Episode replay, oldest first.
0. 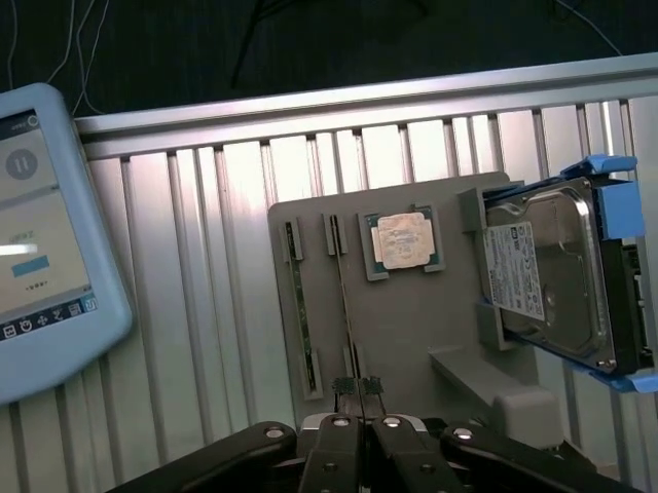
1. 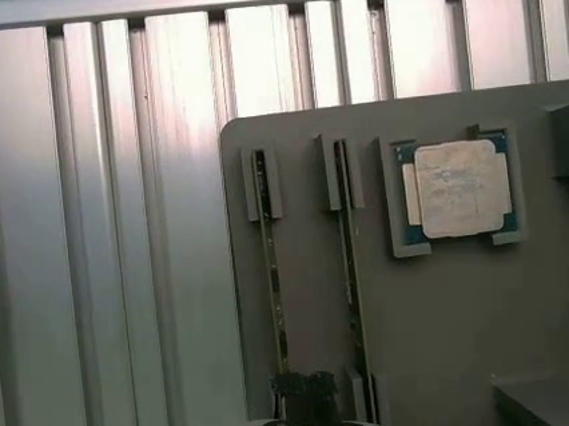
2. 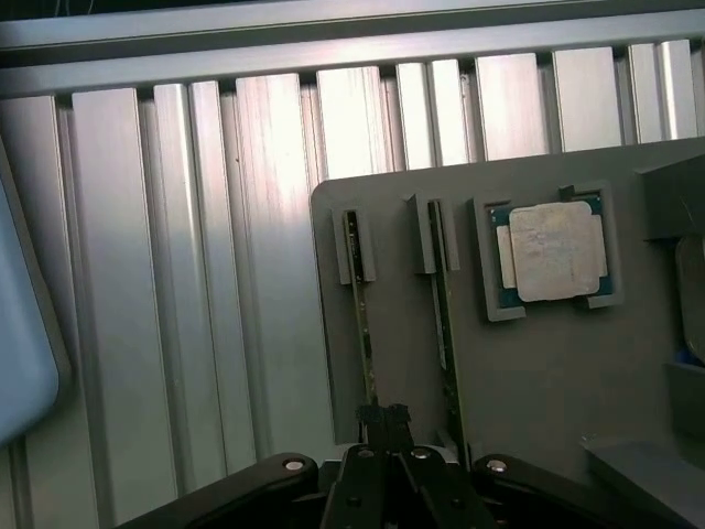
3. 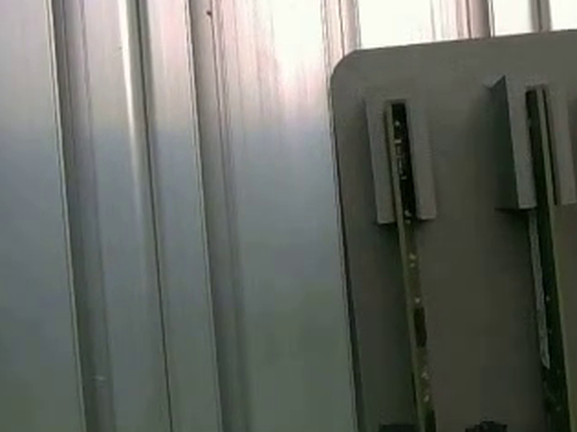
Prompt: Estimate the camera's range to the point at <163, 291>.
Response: 22.1cm

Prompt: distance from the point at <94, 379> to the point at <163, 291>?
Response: 3.3cm

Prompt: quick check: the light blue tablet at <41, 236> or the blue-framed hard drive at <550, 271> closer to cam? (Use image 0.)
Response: the blue-framed hard drive

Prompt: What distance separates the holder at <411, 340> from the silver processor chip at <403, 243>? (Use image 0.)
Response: 8.3cm

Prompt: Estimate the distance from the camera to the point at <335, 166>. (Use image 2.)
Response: 21.5cm

